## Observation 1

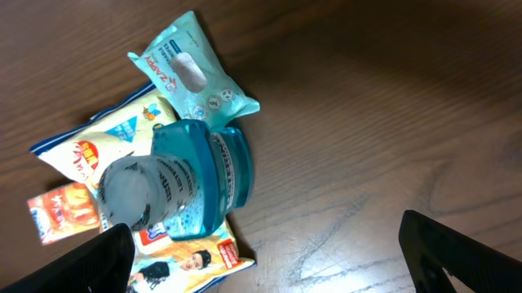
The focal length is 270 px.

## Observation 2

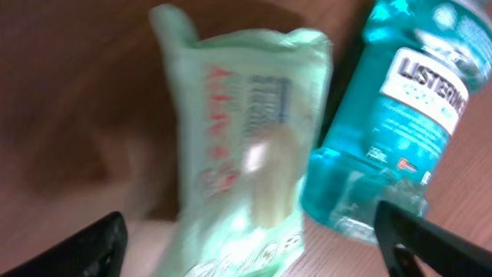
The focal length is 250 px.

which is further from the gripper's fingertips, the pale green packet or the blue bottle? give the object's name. The blue bottle
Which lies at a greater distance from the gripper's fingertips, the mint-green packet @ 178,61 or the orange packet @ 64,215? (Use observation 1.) The orange packet
